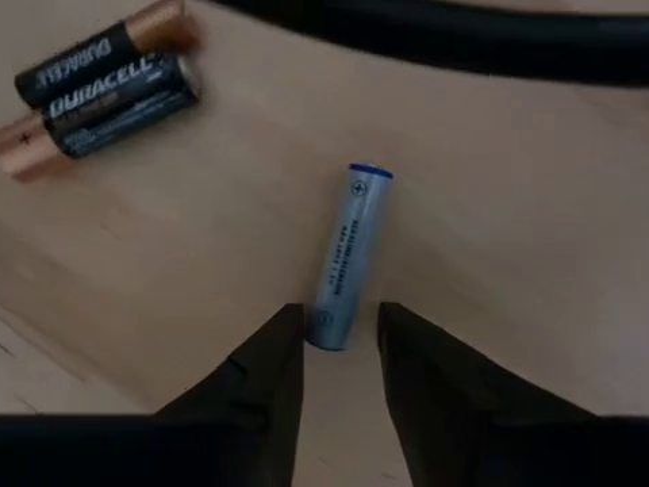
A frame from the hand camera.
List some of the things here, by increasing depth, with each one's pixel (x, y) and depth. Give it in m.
1. black copper Duracell battery: [164, 25], 0.095 m
2. black copper Duracell battery: [142, 92], 0.095 m
3. silver AAA battery: [357, 225], 0.097 m

